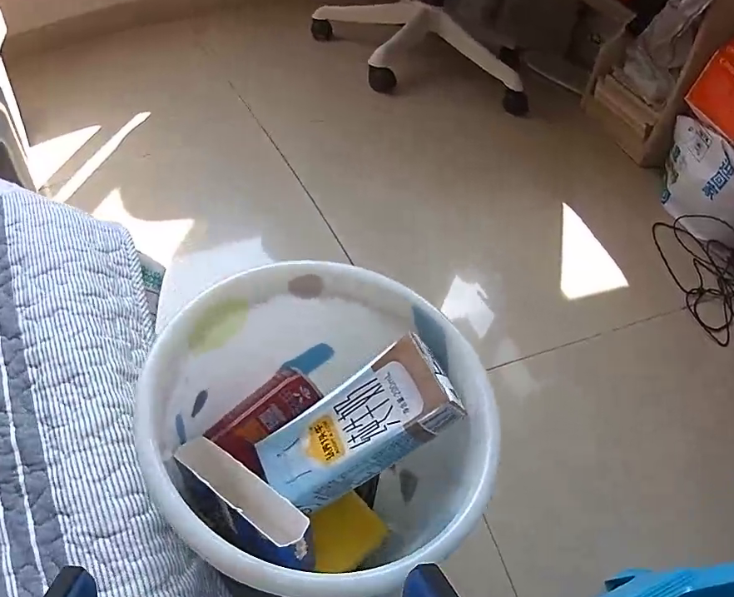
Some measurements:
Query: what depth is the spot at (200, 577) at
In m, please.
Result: approx. 0.241 metres
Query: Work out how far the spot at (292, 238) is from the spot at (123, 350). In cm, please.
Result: approx. 46.6 centimetres
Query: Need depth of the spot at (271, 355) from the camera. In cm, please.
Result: approx. 33.8 centimetres
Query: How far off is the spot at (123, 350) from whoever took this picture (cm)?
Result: approx. 30.9 centimetres
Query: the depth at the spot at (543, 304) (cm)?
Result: approx. 76.4 centimetres
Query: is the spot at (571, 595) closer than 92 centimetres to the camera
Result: yes
